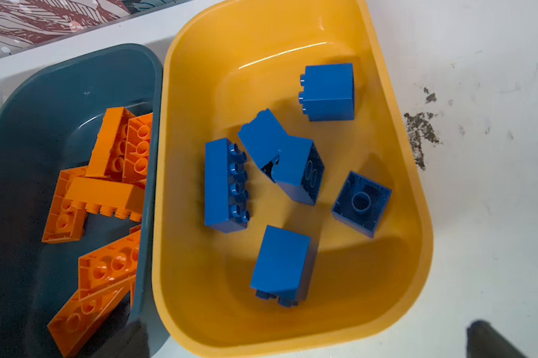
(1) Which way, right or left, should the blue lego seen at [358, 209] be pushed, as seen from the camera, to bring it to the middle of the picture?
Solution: left
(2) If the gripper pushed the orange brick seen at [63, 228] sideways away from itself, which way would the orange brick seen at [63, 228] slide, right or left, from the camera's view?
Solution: left
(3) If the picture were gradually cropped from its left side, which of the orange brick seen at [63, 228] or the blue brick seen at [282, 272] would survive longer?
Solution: the blue brick
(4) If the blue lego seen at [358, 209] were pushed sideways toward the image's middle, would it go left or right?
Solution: left
